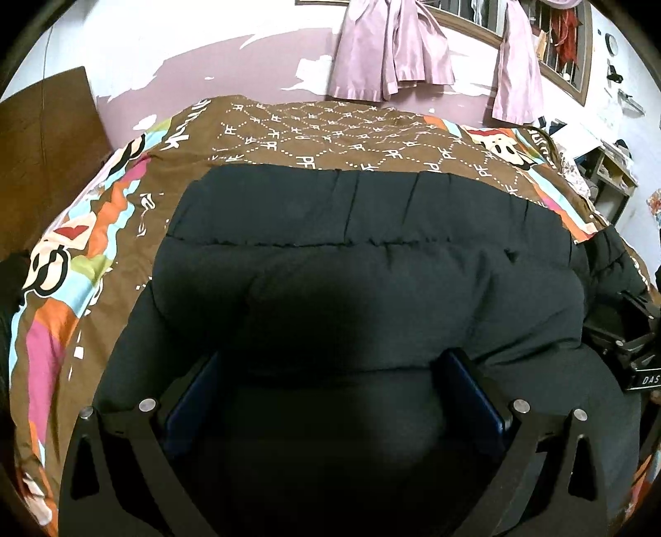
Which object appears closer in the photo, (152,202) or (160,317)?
(160,317)

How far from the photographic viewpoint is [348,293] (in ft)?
0.345

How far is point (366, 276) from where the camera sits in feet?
0.350

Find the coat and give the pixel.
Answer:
(331, 269)

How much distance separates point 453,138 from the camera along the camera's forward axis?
40.4 centimetres

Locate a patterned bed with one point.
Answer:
(289, 136)

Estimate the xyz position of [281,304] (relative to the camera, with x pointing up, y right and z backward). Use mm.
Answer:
(-11, -21, -104)

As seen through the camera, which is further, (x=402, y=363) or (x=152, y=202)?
(x=152, y=202)

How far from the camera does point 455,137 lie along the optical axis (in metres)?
0.413

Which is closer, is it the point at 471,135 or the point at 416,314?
the point at 416,314

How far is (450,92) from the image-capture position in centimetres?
73.7

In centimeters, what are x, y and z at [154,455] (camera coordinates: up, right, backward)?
(-4.5, -4.5, -4.0)

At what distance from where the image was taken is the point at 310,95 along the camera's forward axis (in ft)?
2.371

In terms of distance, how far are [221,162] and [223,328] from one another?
0.945 feet

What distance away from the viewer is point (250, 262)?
109 millimetres

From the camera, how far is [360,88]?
0.678 metres

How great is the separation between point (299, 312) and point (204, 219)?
0.072 meters

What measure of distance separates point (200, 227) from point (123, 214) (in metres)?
0.384

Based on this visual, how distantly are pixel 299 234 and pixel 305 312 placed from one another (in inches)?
1.53
